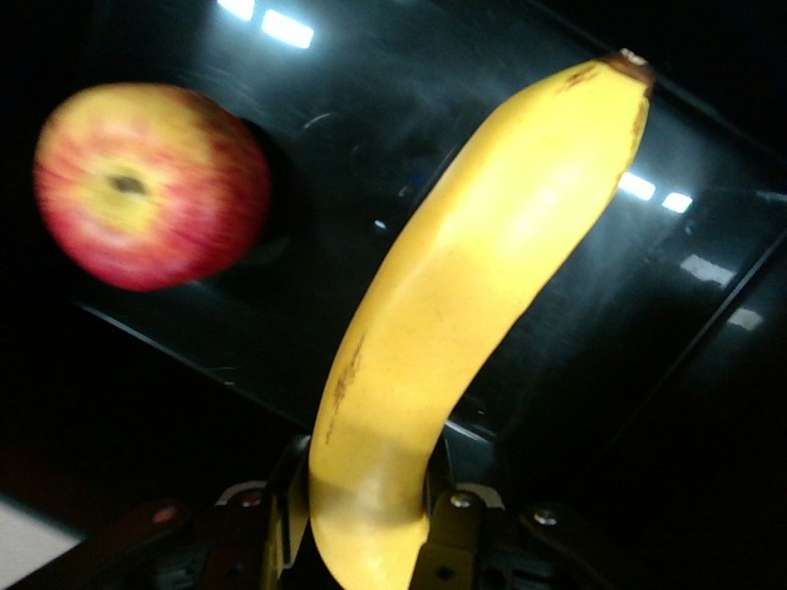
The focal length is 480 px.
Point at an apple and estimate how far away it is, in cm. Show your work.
Position in the image: (150, 184)
Edge pixels: (152, 84), (152, 289)
Apparent span = 289 − 84 = 205 px
Physical span ≈ 6.7 cm
Depth = focal length × physical span / apparent span = 480 × 6.7 / 205 = 15.7 cm
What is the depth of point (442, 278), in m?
0.112
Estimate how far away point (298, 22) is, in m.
0.193
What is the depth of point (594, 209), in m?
0.106
